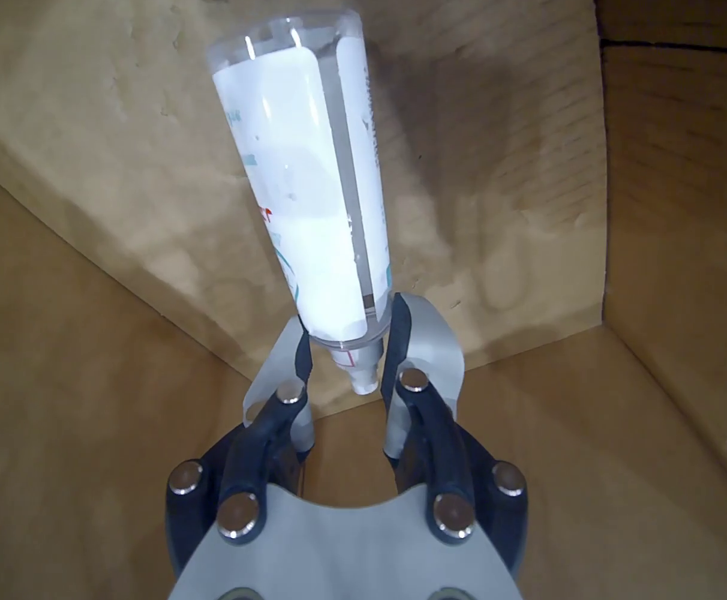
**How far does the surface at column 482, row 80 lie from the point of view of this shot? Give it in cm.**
approx. 9.2 centimeters

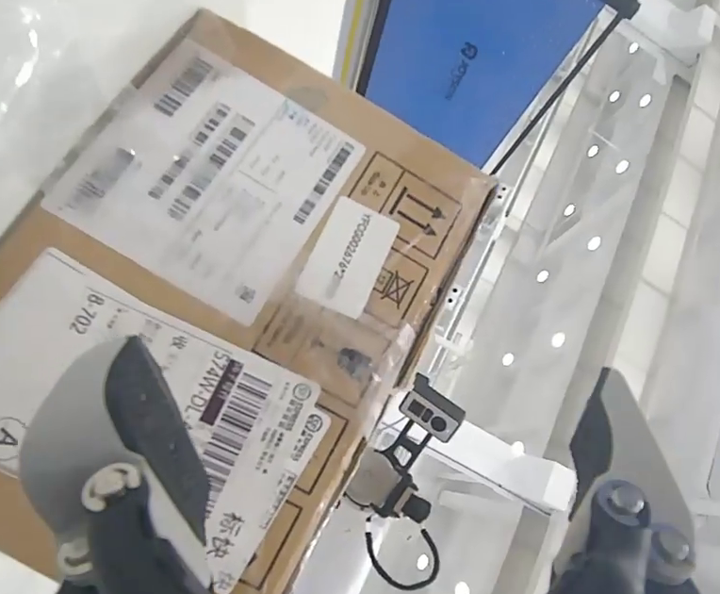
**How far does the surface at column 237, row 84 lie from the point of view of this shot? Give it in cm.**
approx. 20.8 centimeters

